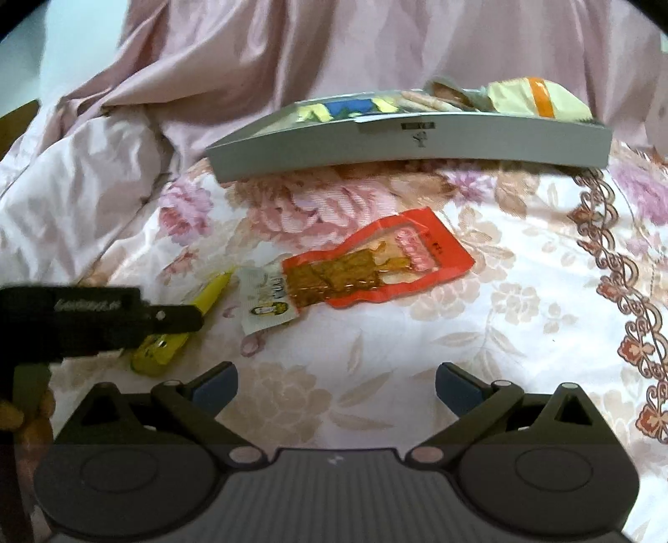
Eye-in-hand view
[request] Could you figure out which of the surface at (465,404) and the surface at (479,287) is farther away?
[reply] the surface at (479,287)
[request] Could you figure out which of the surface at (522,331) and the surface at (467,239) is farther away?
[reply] the surface at (467,239)
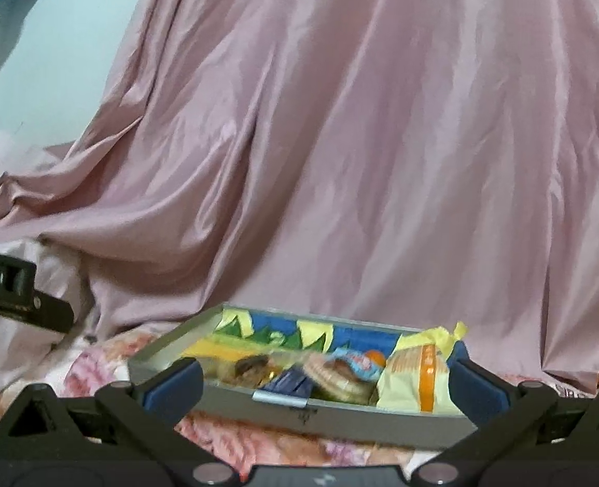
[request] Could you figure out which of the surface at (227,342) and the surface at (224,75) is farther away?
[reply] the surface at (224,75)
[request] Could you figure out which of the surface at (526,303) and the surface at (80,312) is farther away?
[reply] the surface at (526,303)
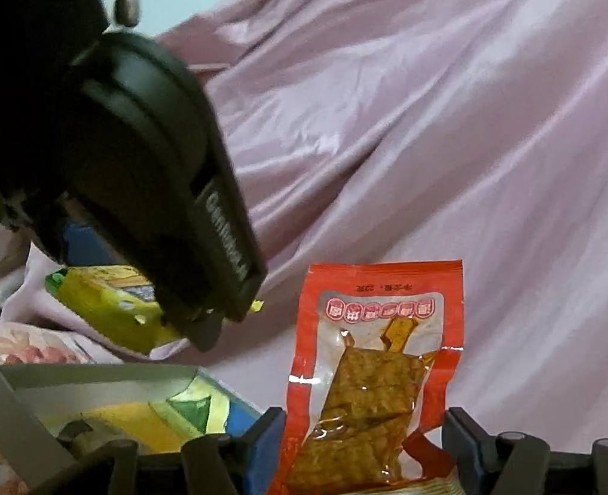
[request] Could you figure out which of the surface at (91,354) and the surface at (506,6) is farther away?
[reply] the surface at (506,6)
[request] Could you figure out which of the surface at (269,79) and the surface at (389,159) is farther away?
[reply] the surface at (269,79)
